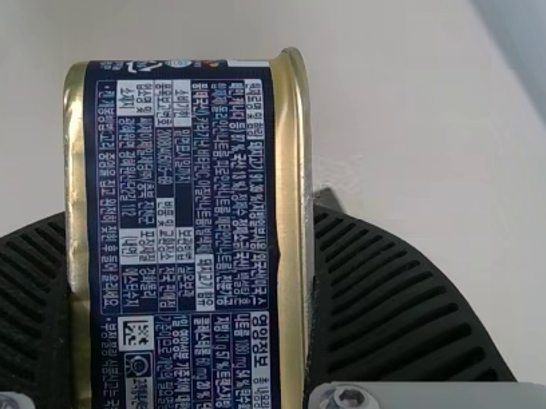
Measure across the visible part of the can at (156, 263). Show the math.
Physical span ≈ 4.4 cm
Endpoints: (68, 266), (312, 259)
Apparent span = √((312 - 68)² + (266 - 259)²) = 244 px
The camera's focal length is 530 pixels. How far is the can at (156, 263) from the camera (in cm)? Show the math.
Depth = focal length · physical span / apparent span = 530 · 4.4 / 244 = 9.6 cm
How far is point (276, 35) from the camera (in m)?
0.358
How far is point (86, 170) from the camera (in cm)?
9.3
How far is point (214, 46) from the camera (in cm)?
33.9
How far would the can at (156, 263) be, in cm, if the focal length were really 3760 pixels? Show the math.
Depth = focal length · physical span / apparent span = 3760 · 4.4 / 244 = 67.8 cm
